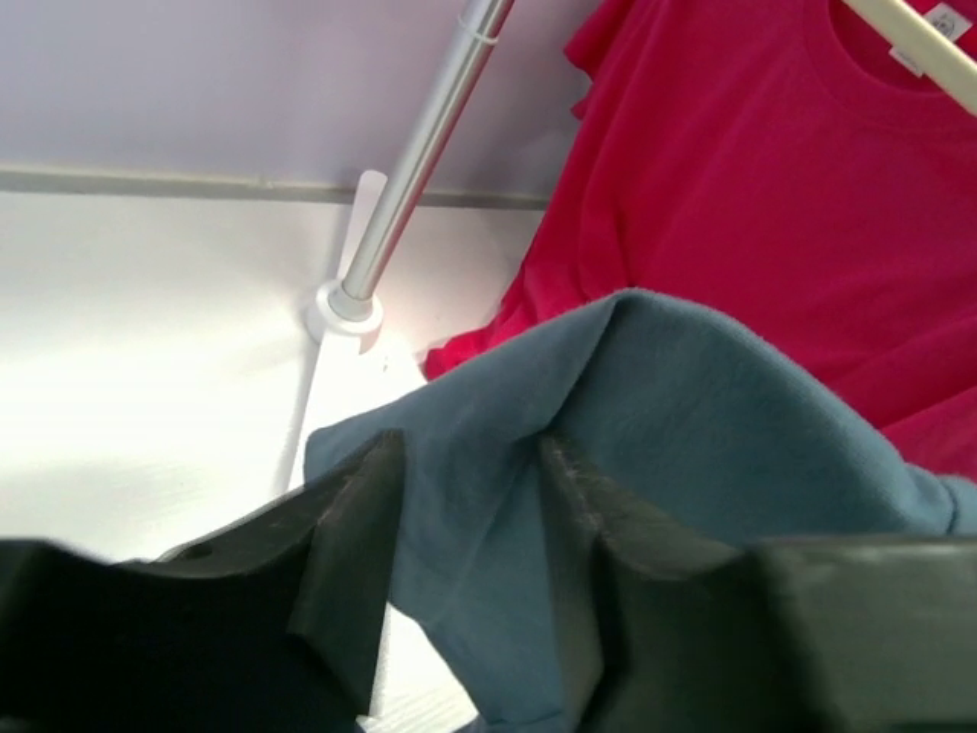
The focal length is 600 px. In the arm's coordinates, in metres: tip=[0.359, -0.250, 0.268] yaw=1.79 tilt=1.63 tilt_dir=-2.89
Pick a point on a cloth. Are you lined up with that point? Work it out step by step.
Cloth: at (687, 408)
Going straight down, the gripper lands at: (448, 469)
Offset right in the picture ≈ 0.037 m
Offset up in the picture ≈ -0.005 m (measured parallel to the ground, though from here the point appears above the landing spot)
Picture right, in the arm's axes = (cos(yaw), sin(yaw)) = (cos(1.79), sin(1.79)) = (-0.217, 0.976)
Picture up, in the arm's axes = (-sin(yaw), cos(yaw)) = (-0.976, -0.217)
Move = offset right × picture right + offset up × picture up = 0.037 × (-0.217, 0.976) + (-0.005) × (-0.976, -0.217) = (-0.003, 0.037) m
Target = tip + move = (0.359, -0.250) + (-0.003, 0.037) = (0.356, -0.213) m
Distance to move = √((-0.003)² + 0.037²) = 0.037 m
Lined up (within 0.02 m)? 0.037 ≥ 0.02, so no
